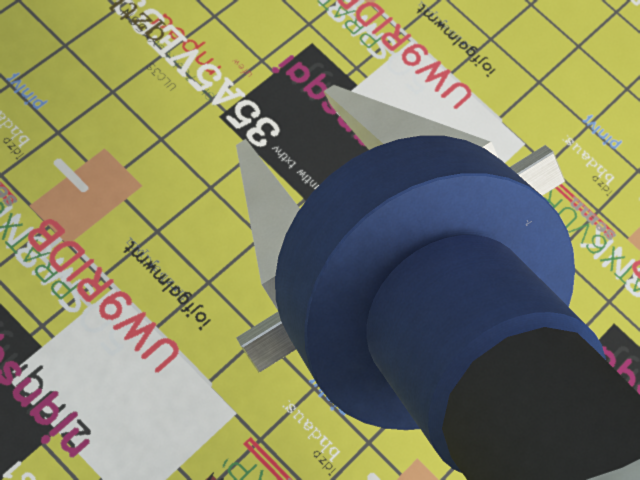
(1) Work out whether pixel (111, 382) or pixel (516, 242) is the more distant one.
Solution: Pixel (111, 382).
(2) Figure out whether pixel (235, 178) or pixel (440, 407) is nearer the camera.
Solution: Pixel (440, 407).
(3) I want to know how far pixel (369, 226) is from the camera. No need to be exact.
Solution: Approximately 32 cm.
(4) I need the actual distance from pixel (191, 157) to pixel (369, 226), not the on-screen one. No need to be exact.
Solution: Approximately 29 cm.
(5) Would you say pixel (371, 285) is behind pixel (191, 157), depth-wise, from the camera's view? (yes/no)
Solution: No.
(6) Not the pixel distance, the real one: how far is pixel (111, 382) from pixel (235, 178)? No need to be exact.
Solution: Approximately 12 cm.
